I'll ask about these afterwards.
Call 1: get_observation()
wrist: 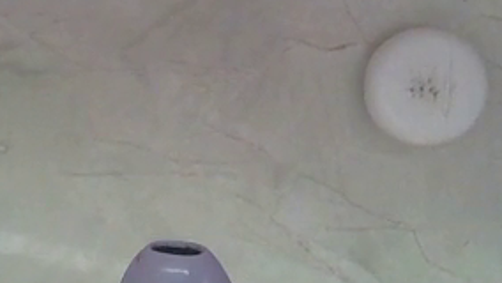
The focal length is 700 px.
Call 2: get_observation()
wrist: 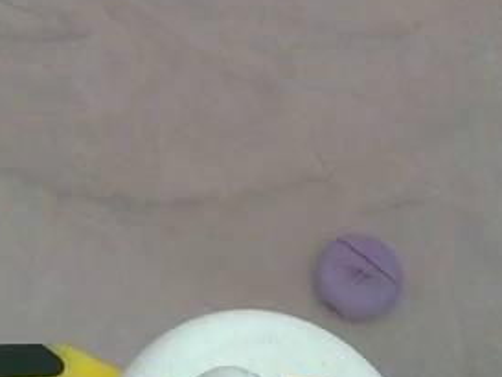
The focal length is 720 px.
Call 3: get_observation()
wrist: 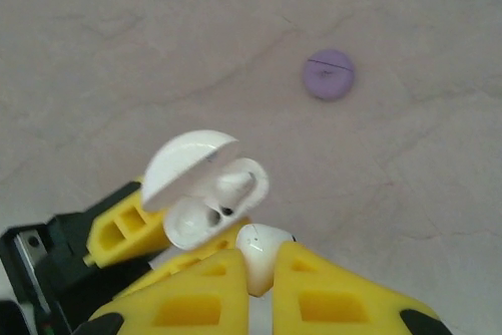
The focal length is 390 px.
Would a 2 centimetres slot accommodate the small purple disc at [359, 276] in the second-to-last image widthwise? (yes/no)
no
